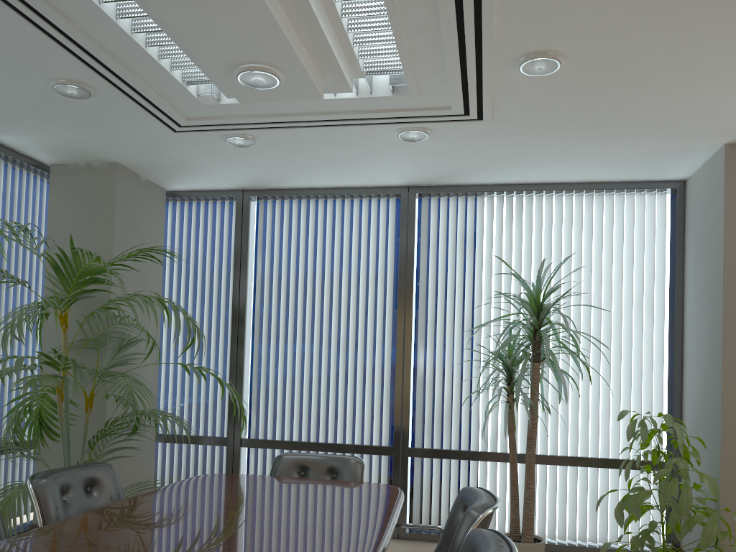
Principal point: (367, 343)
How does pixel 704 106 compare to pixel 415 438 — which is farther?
pixel 415 438

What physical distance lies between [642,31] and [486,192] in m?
2.52

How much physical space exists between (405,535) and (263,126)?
345 centimetres

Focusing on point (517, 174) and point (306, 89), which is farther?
point (517, 174)

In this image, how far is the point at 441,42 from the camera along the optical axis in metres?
3.05

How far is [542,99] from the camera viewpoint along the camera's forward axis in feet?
12.0

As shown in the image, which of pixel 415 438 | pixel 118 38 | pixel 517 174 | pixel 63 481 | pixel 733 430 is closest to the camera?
pixel 118 38

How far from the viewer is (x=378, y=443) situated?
556 centimetres

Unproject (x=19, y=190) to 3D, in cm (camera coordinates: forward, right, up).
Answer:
(514, -283, 124)

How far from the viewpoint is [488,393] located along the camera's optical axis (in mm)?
5399

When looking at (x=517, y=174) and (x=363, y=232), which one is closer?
(x=517, y=174)

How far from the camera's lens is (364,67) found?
339 centimetres

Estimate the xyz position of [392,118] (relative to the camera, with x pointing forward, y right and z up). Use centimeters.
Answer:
(398, 16, 141)

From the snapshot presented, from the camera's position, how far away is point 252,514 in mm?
3028

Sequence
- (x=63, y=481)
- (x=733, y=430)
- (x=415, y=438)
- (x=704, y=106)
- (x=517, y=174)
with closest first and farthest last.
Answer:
(x=63, y=481)
(x=704, y=106)
(x=733, y=430)
(x=517, y=174)
(x=415, y=438)

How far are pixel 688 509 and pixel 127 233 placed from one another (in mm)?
4591

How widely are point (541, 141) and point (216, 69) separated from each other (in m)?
2.33

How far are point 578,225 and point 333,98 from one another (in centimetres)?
259

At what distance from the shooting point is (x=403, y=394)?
17.9 ft

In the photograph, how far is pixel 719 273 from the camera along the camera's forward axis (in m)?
4.29

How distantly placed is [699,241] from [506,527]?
2.74 meters

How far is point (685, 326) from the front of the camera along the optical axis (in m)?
5.01

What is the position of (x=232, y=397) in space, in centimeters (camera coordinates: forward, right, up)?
(474, -101, -40)
